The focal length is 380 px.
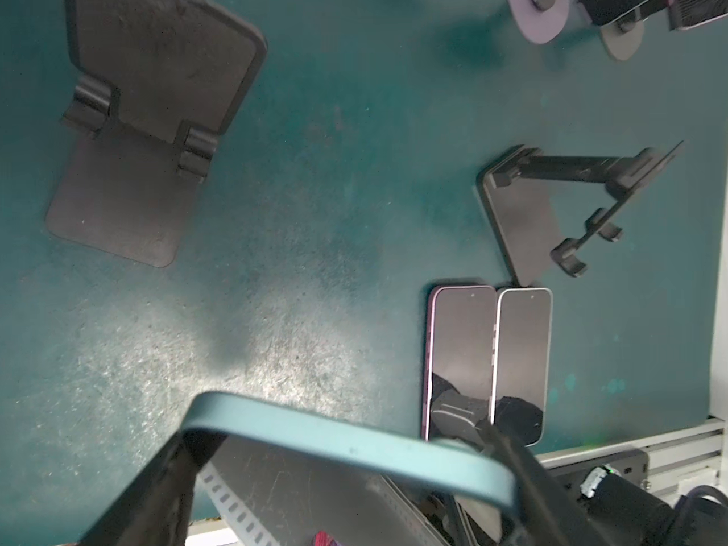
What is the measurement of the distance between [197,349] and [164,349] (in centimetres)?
2.0

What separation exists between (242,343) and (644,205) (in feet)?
1.604

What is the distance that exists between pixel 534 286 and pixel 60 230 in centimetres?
40.0

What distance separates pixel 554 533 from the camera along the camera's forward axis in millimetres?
74

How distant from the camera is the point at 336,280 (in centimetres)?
29.7

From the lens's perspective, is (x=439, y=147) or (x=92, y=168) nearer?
(x=92, y=168)

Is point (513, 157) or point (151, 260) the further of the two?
point (513, 157)

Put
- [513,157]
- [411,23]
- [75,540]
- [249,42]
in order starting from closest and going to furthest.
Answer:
[249,42]
[75,540]
[411,23]
[513,157]

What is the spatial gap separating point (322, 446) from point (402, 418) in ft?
0.923

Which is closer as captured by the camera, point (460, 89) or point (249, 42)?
point (249, 42)

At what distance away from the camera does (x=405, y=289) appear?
1.083 ft

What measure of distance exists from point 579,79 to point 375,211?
0.278m

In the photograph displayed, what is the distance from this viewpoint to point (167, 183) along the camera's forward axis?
224 mm

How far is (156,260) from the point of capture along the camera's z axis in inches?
8.93

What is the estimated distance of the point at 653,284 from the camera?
0.507 metres

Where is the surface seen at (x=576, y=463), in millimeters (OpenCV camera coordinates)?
(232, 194, 466)

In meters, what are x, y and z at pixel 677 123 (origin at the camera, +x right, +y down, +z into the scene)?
(0.393, -0.179, 0.501)

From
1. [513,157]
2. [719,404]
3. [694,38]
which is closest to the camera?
[513,157]

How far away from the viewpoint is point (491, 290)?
1.199 feet

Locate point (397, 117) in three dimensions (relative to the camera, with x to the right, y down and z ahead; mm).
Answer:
(27, -120, 306)

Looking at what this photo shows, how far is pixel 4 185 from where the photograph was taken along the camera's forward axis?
0.191m

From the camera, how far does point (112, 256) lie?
0.221 m

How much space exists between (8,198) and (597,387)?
0.559 metres
